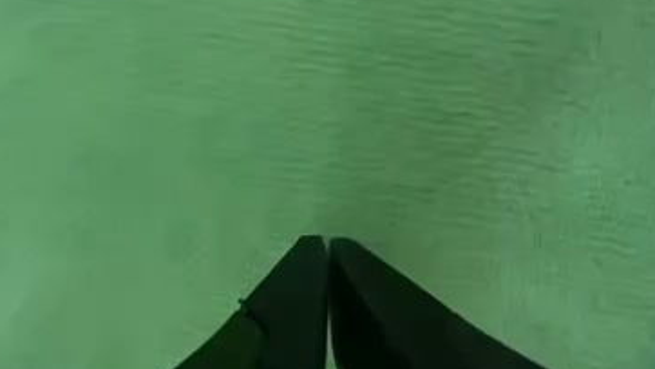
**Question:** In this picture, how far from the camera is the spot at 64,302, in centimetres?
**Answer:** 11.2

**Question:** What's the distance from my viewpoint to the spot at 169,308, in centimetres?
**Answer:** 11.5

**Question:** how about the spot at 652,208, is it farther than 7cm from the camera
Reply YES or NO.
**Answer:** YES

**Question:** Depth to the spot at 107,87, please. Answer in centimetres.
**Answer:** 10.8

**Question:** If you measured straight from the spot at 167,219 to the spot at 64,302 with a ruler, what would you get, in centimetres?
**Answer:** 2.6

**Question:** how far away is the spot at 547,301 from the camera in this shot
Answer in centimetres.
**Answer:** 12.5

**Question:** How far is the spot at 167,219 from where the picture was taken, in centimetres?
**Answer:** 11.3

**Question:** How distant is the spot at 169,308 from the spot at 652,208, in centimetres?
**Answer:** 10.1

